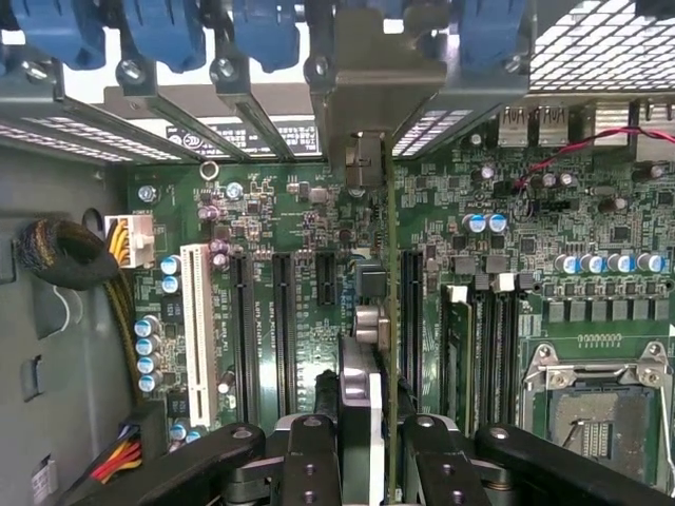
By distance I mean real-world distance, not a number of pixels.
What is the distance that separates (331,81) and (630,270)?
0.593 ft

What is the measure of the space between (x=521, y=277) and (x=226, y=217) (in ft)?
0.456

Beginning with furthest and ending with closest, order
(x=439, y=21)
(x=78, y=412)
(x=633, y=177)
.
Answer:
(x=633, y=177) → (x=78, y=412) → (x=439, y=21)

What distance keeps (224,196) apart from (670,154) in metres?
0.193

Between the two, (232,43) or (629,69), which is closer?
(232,43)

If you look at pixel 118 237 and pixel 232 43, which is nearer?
pixel 232 43

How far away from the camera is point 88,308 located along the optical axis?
0.178m

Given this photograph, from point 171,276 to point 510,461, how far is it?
15.9 cm

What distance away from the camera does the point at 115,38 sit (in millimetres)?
85

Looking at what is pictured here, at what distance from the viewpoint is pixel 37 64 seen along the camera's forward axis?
86 mm

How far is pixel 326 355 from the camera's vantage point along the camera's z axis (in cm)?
20.5

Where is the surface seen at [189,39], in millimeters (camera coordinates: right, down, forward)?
(-28, -41, 77)

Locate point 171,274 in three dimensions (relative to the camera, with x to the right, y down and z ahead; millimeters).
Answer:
(-78, 8, 196)

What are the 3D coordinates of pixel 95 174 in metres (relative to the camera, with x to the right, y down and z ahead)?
(-0.108, -0.037, 0.184)

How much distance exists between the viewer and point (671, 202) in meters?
0.199

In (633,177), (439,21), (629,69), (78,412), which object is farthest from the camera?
(633,177)

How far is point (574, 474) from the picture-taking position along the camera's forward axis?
0.270 feet

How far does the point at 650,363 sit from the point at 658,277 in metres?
0.042

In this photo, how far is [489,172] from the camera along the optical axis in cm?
18.6

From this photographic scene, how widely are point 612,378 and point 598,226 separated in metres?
0.078

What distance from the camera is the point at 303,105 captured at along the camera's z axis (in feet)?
0.356

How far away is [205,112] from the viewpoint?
111mm

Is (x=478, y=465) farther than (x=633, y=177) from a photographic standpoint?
No
